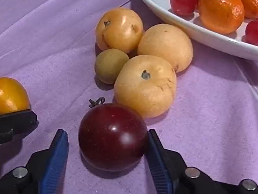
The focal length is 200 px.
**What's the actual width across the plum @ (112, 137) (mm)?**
~40 millimeters

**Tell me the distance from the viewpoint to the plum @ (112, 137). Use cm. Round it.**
~10 centimeters

